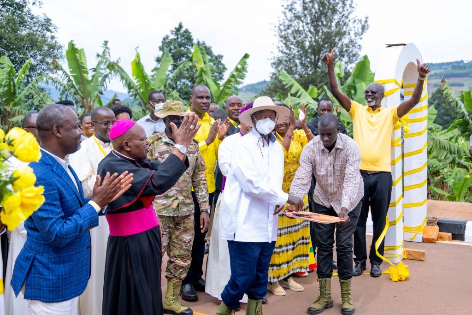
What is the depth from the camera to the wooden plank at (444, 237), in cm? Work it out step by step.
Edges: (437, 236), (451, 237)
Real span parallel to the image plane ≈ 25.4 cm
Span in the image = √((451 − 437)² + (237 − 236)²) = 14 px
Focal length ≈ 430 px
Distance from the camera = focal length × real span ÷ span in the image = 430 × 25.4 ÷ 14 = 780.1 cm
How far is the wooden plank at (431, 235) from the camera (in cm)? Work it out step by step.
Edges: (430, 225), (430, 243)
Real span parallel to the image plane ≈ 31.1 cm
Span in the image = 243 − 225 = 18 px
Distance from the camera = focal length × real span ÷ span in the image = 430 × 31.1 ÷ 18 = 742.9 cm
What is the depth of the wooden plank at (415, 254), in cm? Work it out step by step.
Edges: (404, 253), (425, 256)
Real span parallel to the image plane ≈ 32.7 cm
Span in the image = √((425 − 404)² + (256 − 253)²) = 21 px
Distance from the camera = focal length × real span ÷ span in the image = 430 × 32.7 ÷ 21 = 669.6 cm
